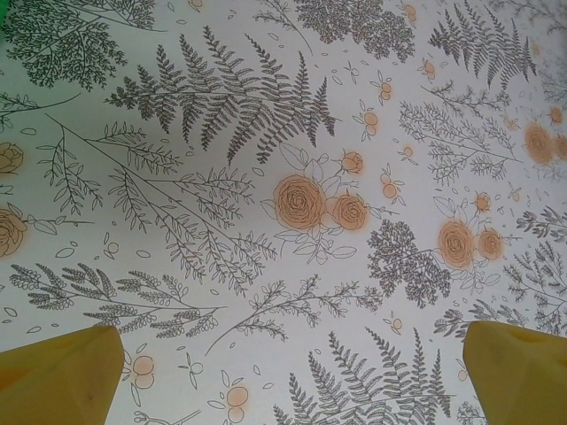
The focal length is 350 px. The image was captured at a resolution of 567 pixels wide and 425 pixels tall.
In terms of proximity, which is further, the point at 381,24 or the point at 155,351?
the point at 381,24

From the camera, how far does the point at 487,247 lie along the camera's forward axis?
0.305 meters

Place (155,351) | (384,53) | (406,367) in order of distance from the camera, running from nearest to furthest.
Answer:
1. (155,351)
2. (406,367)
3. (384,53)

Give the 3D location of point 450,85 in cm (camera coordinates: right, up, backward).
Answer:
(15.6, 12.2, -32.6)

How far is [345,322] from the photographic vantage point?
9.43 inches

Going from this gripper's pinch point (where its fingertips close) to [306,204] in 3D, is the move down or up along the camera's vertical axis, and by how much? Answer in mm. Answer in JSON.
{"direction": "up", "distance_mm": 40}

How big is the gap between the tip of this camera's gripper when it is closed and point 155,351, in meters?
0.132

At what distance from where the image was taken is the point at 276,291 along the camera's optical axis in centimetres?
22.5

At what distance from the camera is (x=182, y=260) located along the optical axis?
207 millimetres

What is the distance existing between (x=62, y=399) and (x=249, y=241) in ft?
0.514

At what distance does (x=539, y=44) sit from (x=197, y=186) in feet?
1.416

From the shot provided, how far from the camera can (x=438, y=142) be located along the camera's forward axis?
1.006 ft

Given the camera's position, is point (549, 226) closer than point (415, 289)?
No

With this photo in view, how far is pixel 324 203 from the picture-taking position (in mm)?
251

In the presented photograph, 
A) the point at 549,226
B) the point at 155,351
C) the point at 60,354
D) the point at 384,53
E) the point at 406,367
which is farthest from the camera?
the point at 549,226

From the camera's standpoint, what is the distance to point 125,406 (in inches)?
7.18

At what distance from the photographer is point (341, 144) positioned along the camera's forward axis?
266 millimetres

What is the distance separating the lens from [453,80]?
0.329 m

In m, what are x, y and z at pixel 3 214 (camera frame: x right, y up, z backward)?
(-0.148, -0.001, -0.178)

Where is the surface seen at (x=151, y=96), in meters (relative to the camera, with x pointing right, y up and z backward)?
(-0.086, 0.074, -0.218)

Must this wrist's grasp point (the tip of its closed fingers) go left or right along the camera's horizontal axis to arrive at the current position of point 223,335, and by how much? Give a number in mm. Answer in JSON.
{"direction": "left", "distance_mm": 40}

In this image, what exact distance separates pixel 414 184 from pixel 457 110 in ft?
0.326

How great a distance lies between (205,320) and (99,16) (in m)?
0.202

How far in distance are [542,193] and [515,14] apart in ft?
0.693

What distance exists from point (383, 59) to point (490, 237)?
18.5 centimetres

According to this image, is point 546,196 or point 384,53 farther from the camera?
point 546,196

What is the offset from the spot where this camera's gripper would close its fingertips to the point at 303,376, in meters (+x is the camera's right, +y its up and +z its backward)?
(0.009, -0.071, -0.127)
